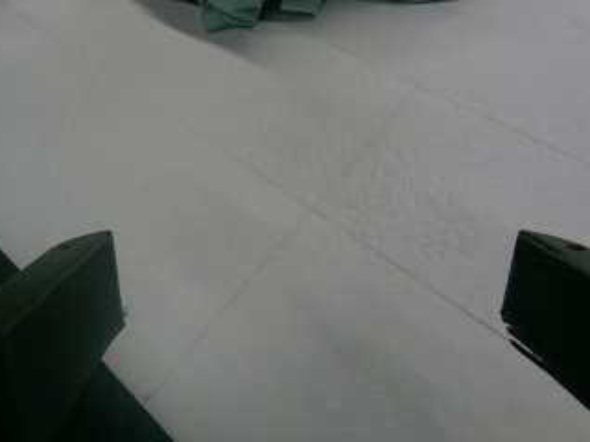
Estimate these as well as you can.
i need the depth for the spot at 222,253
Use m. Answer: 0.183m
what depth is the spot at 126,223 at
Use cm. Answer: 19.3cm
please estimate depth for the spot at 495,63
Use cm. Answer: 22.0cm
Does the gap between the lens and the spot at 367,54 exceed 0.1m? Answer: yes
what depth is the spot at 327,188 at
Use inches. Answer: 7.6in
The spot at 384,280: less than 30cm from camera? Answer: yes
